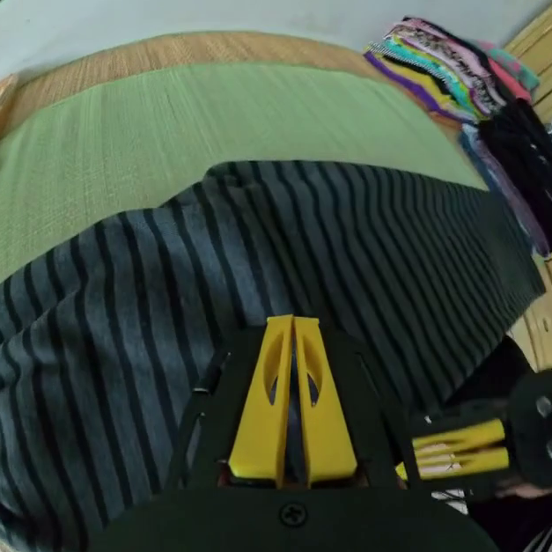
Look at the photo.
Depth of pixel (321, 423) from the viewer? About 65 mm
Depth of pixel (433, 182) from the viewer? About 342 mm
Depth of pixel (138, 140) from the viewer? About 284 mm
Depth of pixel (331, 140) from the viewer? About 376 mm
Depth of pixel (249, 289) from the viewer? About 203 mm
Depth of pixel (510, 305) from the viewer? About 296 mm
